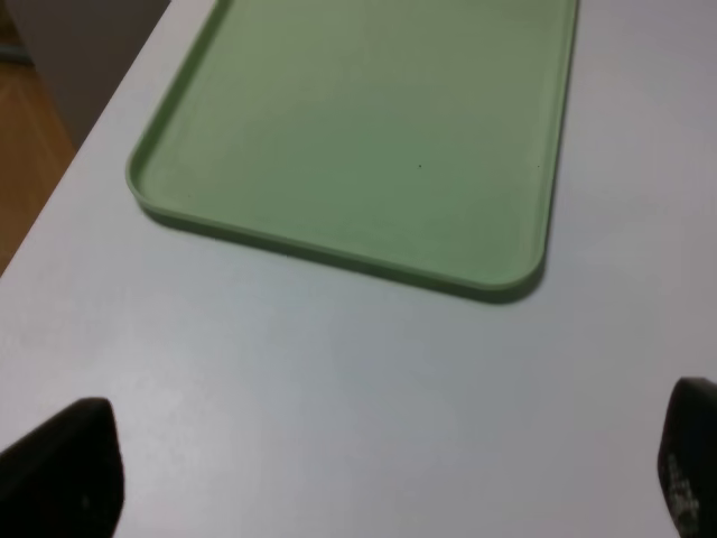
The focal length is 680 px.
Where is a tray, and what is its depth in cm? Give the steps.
Pixel: (359, 124)
Edge pixels: (163, 100), (558, 154)
Apparent span = √((558 − 163)² + (154 − 100)²) = 399 px
True span ≈ 27.5 cm
Distance from the camera = focal length × true span / apparent span = 680 × 27.5 / 399 = 46.9 cm
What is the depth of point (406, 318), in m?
0.402
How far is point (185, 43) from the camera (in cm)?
52.0
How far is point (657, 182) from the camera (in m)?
0.467
